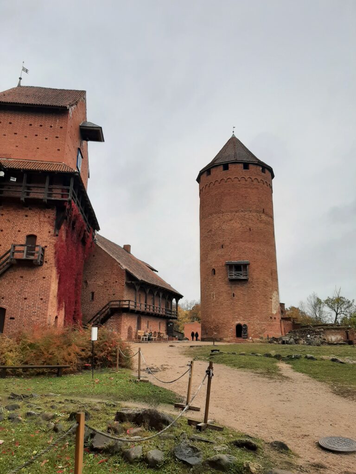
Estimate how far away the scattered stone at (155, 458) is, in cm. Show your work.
Edge pixels: (144, 458), (164, 458)
Actual span ≈ 29.8 cm
Span in pixels = 164 − 144 = 20 px
Focal length ≈ 360 px
Depth = focal length × actual span / span in pixels = 360 × 29.8 / 20 = 536.4 cm
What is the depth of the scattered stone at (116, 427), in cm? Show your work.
Edge pixels: (106, 428), (124, 428)
Actual span ≈ 30.1 cm
Span in pixels = 124 − 106 = 18 px
Depth = focal length × actual span / span in pixels = 360 × 30.1 / 18 = 602.0 cm
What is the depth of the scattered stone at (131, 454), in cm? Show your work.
Edge pixels: (122, 454), (142, 454)
Actual span ≈ 30.6 cm
Span in pixels = 142 − 122 = 20 px
Depth = focal length × actual span / span in pixels = 360 × 30.6 / 20 = 550.8 cm
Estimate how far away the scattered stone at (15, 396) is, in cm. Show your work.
Edge pixels: (8, 396), (23, 399)
Actual span ≈ 38.3 cm
Span in pixels = √((23 − 8)² + (399 − 396)²) = 15 px
Depth = focal length × actual span / span in pixels = 360 × 38.3 / 15 = 919.2 cm
